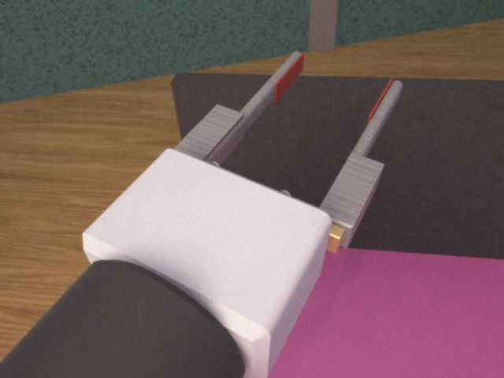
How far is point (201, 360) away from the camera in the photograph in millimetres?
129

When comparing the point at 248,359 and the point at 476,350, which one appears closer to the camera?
the point at 248,359

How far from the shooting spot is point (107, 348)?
0.395ft

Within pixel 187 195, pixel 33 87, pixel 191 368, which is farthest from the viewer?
pixel 33 87

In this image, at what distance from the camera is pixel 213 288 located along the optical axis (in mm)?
144

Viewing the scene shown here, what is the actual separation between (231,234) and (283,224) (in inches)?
0.79

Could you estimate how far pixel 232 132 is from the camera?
224 millimetres

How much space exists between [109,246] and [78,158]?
5.567 feet

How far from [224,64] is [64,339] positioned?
7.482 ft

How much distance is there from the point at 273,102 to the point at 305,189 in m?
0.106

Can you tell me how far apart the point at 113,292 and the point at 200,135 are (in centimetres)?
10.5

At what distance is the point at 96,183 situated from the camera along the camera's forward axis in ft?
5.254

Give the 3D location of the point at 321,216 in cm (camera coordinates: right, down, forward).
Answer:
(2.6, 1.0, 16.5)

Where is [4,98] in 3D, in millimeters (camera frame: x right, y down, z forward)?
(-1187, -432, 2084)

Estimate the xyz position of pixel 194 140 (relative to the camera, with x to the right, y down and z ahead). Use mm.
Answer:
(-29, -24, 215)

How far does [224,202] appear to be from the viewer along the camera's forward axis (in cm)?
16.9

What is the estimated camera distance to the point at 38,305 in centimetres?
120.5

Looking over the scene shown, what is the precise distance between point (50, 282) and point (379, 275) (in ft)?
3.572

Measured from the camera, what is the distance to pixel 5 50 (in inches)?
76.86

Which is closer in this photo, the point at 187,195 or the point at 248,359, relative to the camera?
the point at 248,359

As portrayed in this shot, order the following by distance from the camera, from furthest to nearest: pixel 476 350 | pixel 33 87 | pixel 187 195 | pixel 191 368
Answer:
pixel 33 87 → pixel 476 350 → pixel 187 195 → pixel 191 368

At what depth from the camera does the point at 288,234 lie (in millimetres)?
159
